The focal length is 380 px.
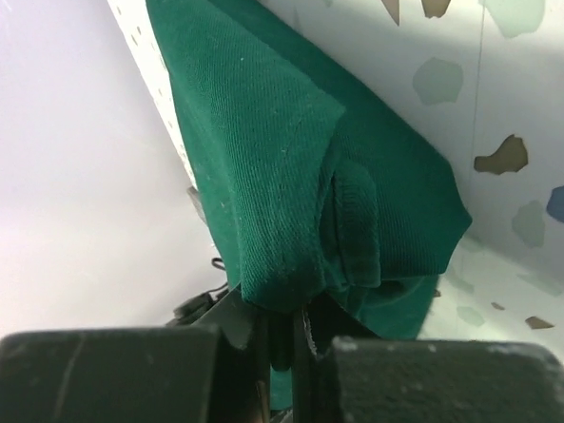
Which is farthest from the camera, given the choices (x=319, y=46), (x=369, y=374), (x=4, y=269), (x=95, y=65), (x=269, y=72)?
(x=4, y=269)

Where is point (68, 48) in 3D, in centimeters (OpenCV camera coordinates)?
(-31.5, -24.2, 55.5)

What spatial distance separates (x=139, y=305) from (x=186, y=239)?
184mm

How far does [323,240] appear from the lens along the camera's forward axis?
11.0 centimetres

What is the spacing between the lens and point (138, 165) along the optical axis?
2.252 feet

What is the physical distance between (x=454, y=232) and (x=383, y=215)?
0.028m

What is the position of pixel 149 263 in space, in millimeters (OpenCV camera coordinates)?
(-280, 111, 792)

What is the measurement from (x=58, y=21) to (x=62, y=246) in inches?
14.73

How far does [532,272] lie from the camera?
11.8 cm

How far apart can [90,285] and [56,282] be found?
0.202 ft

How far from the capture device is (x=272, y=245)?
9.7cm

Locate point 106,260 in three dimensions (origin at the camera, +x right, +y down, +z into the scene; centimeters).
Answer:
(-34.8, 9.8, 73.7)

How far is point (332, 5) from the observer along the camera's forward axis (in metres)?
0.135

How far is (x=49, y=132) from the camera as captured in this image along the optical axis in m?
0.590

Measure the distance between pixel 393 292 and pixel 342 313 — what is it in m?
0.064

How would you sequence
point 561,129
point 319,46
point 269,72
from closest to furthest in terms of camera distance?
point 561,129 → point 269,72 → point 319,46

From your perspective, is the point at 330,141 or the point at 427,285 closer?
the point at 330,141

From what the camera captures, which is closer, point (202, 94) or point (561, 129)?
point (561, 129)

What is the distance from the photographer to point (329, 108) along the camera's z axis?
0.107m

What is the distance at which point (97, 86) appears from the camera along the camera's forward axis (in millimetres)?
595

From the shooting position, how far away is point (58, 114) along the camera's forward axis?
586mm

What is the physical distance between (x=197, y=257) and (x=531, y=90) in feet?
2.662

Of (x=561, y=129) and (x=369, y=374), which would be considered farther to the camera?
(x=561, y=129)
